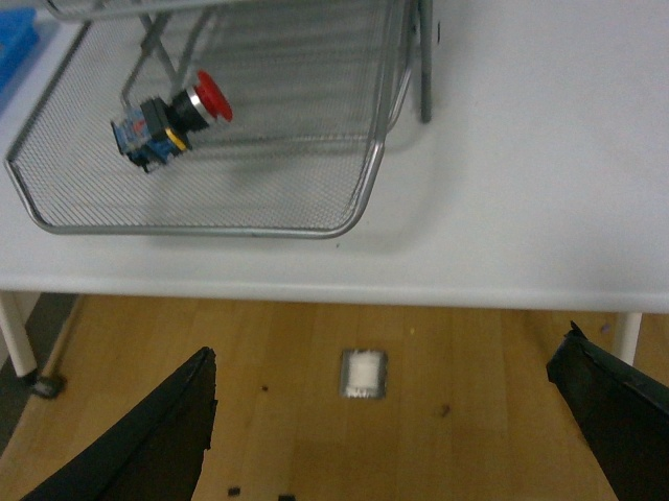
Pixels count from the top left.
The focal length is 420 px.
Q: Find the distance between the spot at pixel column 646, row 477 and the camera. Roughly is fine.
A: Roughly 0.07 m
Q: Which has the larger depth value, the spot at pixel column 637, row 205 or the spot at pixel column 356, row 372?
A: The spot at pixel column 356, row 372
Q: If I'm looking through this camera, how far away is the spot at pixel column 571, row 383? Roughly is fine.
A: Roughly 0.09 m
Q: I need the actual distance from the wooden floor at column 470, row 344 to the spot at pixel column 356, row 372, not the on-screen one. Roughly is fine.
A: Roughly 0.29 m
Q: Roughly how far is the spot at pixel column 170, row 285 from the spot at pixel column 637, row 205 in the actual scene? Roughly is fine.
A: Roughly 0.38 m
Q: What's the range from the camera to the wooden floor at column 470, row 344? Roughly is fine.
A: Roughly 1.01 m
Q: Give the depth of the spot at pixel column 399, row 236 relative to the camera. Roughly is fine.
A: Roughly 0.33 m
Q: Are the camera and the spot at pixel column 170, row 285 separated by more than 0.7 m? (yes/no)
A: No
